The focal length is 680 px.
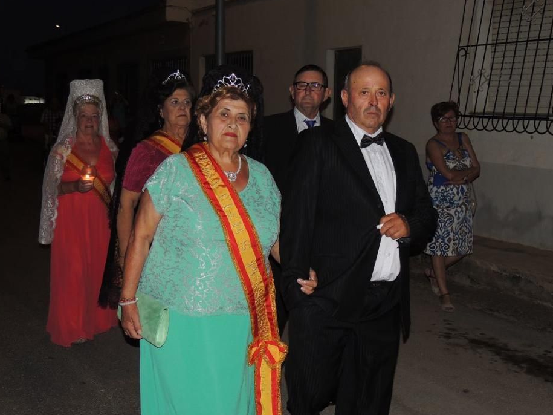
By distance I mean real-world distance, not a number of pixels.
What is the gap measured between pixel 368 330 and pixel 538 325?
3480 mm

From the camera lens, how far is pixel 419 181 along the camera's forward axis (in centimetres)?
360

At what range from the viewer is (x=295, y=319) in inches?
133

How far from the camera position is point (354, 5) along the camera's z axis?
36.3 feet

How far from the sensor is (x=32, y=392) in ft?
15.1

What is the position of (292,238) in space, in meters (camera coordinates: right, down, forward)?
(0.08, 0.15, 3.26)

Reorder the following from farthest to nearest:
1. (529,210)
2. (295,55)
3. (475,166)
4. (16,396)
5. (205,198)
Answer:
(295,55) > (529,210) > (475,166) > (16,396) > (205,198)

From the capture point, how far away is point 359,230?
10.6ft

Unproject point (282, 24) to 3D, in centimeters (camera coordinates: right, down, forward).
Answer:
(12, -352, 1315)

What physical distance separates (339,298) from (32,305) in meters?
4.28

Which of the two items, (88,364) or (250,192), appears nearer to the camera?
(250,192)

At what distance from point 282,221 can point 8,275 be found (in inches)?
211

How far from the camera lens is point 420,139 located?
977 cm

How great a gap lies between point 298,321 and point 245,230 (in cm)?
60

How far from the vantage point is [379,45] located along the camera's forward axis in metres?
10.5

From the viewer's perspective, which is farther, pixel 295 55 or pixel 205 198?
pixel 295 55

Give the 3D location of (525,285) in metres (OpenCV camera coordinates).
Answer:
(2.56, 0.80, 7.02)

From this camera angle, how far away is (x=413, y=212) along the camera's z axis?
3.49 m

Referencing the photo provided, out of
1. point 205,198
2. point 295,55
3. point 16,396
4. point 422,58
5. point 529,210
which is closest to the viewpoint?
point 205,198

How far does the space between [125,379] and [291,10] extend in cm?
954

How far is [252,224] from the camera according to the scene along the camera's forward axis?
122 inches

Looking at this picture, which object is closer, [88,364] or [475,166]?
[88,364]

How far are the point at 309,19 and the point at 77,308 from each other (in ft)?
27.1
